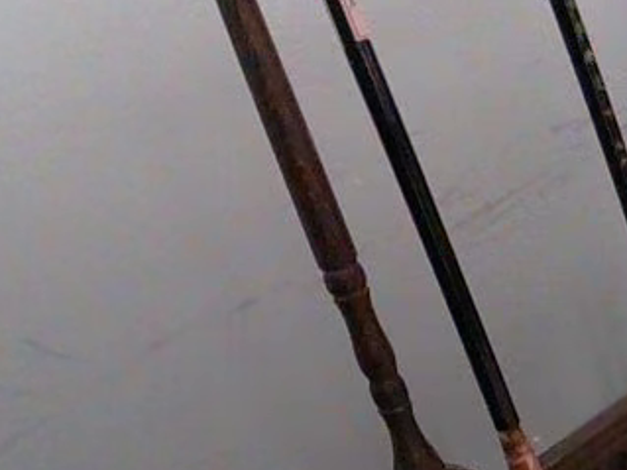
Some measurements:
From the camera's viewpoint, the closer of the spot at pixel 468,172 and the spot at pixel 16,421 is the spot at pixel 16,421.
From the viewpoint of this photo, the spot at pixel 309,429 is 40.7 centimetres away.
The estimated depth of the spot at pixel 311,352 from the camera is 40.4 centimetres.
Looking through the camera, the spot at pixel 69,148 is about 35.5 centimetres away.
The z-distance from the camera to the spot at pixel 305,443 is 40.7 centimetres.
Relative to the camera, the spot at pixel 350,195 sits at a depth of 40.4 centimetres.
